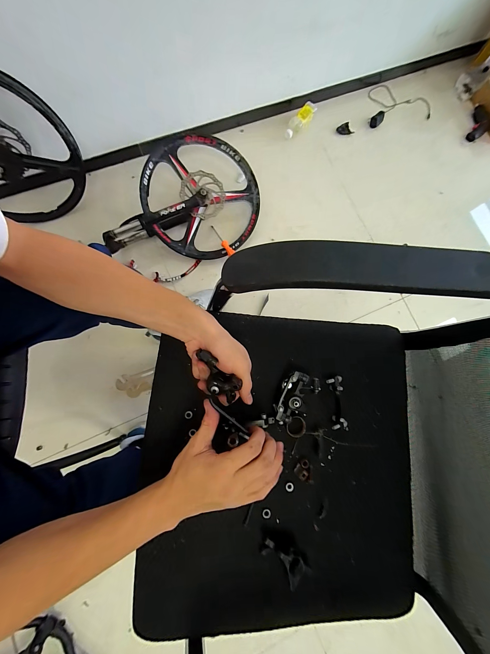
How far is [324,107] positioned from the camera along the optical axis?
101.4cm

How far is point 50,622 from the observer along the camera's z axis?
657mm

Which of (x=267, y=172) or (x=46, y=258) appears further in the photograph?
(x=267, y=172)

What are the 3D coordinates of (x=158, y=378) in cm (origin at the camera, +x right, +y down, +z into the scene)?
(-14.1, 8.4, 38.8)

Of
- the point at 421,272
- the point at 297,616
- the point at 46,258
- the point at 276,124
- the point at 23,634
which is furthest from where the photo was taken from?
the point at 276,124

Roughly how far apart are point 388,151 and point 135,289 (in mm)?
1314

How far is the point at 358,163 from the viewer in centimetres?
107.7

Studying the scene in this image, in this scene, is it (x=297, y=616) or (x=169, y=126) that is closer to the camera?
(x=297, y=616)

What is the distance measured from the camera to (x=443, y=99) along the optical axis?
1.097 meters

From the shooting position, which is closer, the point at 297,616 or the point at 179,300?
the point at 179,300

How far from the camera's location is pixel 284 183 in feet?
3.669

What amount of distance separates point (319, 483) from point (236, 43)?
1157mm

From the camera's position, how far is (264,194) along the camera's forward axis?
1.169 metres

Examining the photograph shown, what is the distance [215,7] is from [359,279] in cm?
73.5

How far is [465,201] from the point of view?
105.3cm

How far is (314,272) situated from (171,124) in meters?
0.971

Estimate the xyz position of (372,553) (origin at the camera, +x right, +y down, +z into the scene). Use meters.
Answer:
(0.199, 0.352, 0.370)

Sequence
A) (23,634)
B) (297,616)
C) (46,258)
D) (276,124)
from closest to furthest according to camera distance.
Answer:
(46,258)
(297,616)
(23,634)
(276,124)

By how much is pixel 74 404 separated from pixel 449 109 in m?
1.987

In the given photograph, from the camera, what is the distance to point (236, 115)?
0.937 meters

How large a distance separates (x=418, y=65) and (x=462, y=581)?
174.8 cm

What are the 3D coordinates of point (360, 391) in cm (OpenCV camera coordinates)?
(19.9, 11.0, 40.8)

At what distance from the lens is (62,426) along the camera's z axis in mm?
770
